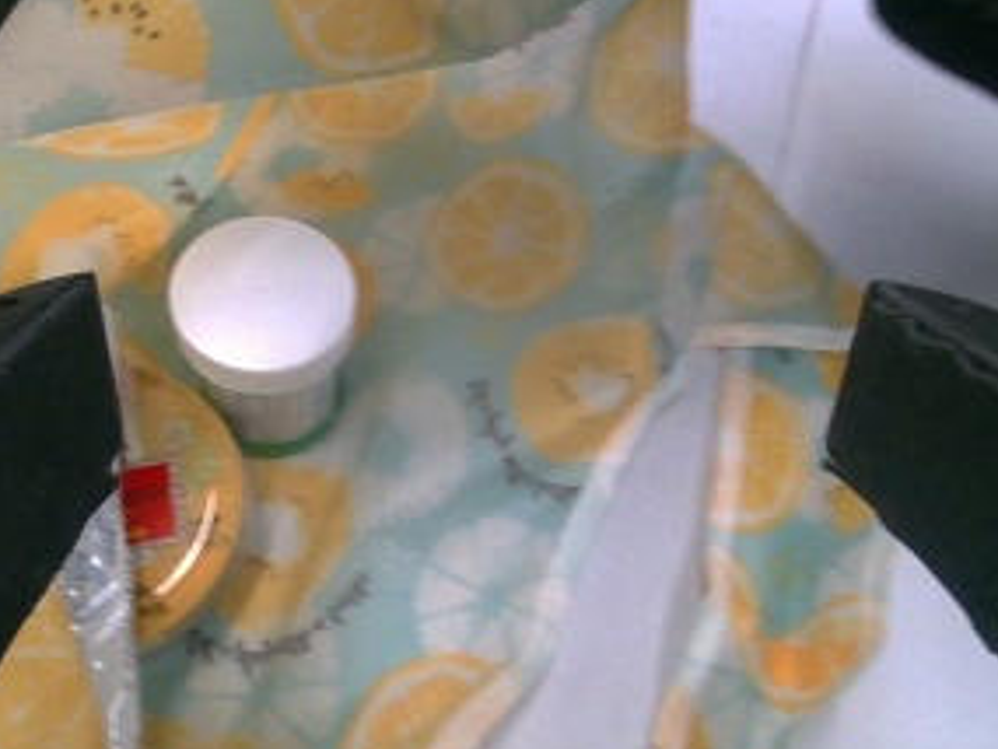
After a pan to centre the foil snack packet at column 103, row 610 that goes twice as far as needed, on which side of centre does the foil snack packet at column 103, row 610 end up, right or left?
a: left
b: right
b: right
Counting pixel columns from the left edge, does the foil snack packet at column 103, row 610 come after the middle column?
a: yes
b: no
b: no
